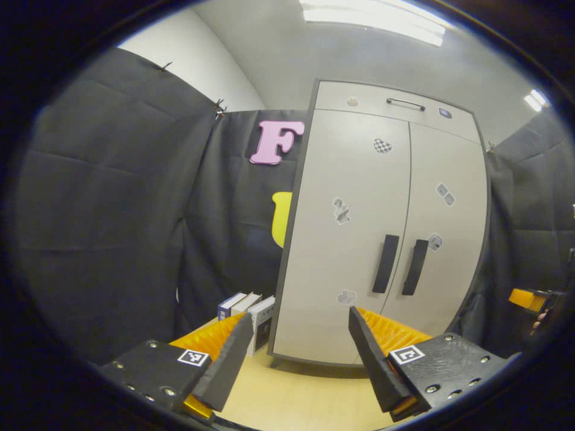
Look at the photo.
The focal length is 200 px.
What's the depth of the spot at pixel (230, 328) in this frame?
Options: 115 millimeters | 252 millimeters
115 millimeters
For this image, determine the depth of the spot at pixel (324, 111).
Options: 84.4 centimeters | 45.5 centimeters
45.5 centimeters
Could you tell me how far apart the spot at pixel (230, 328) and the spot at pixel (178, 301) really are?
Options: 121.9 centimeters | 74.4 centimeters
121.9 centimeters
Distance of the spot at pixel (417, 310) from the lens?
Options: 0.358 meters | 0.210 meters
0.358 meters
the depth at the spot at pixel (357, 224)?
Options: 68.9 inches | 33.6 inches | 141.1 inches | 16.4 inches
16.4 inches
